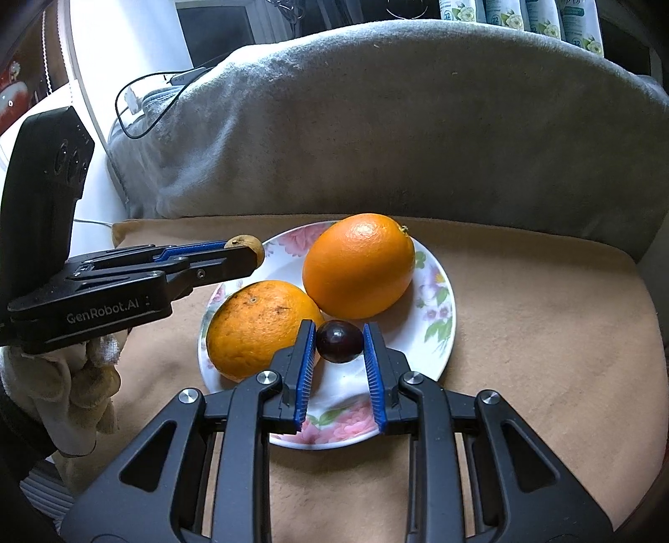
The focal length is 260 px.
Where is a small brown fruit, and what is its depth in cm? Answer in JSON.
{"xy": [259, 247], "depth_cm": 16.0}
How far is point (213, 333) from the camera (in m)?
0.131
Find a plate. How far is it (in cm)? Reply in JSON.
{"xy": [439, 309], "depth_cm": 14.7}
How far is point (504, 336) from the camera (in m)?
0.144
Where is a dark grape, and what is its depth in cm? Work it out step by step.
Pixel: (339, 341)
Edge pixels: (340, 320), (340, 363)
Size in the image = 363 − 320 = 43 px
Physical size ≈ 2.0 cm
Depth = focal length × physical size ÷ size in the image = 260 × 2.0 ÷ 43 = 12.1 cm
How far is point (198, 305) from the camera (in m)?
0.229
